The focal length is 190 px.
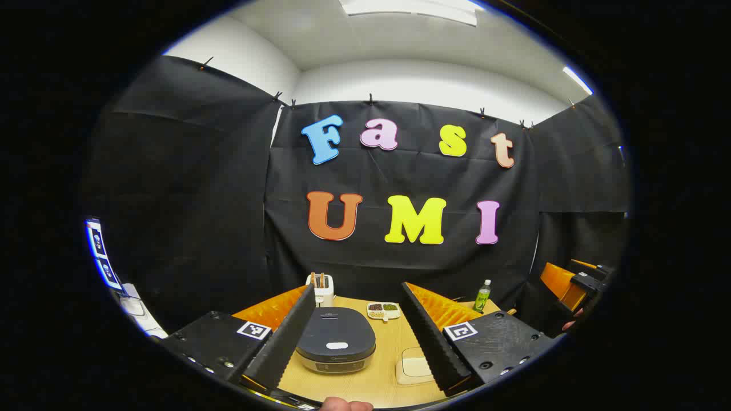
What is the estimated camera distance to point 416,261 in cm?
91.5

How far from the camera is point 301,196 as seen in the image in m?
0.99

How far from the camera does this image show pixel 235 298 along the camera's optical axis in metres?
0.71

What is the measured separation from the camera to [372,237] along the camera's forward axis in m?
0.95

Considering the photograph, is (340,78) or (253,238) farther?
(340,78)

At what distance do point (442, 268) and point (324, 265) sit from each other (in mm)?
649

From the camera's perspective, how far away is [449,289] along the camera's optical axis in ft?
2.80

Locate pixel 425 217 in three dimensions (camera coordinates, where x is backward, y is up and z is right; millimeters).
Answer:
(-932, -54, 324)

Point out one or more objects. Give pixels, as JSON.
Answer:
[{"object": "counter", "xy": [382, 377]}]

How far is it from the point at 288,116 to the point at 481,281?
166.1cm

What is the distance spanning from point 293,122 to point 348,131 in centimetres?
38.3

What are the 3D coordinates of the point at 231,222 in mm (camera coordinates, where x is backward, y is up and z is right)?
(-757, -82, -683)

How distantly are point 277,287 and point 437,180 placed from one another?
121.4cm

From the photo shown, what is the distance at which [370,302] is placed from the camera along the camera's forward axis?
2.607 ft

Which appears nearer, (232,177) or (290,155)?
(232,177)

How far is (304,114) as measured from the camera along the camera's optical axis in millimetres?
996

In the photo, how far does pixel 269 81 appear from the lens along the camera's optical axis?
1.09 metres

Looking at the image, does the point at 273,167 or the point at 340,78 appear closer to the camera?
the point at 273,167
